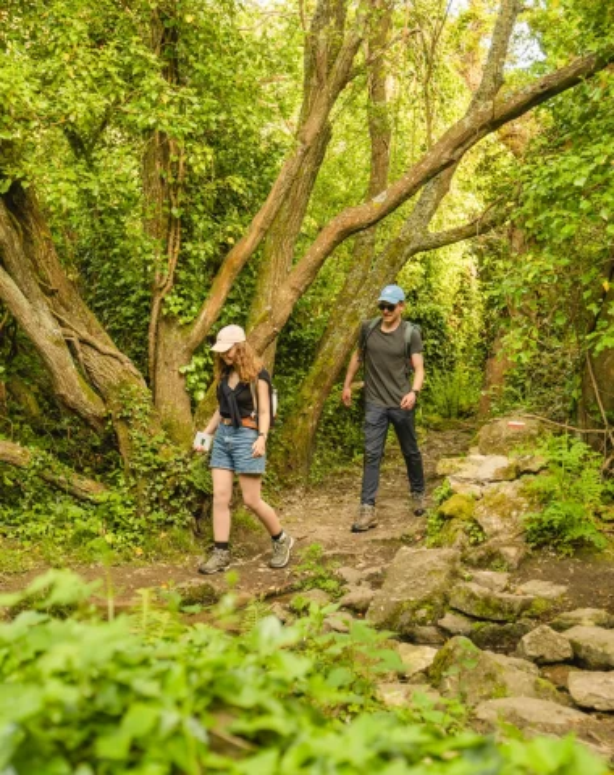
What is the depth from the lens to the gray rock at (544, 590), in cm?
586.7
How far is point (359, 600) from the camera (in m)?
5.90
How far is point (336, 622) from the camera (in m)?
5.42
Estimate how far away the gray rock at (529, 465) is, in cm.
749.4
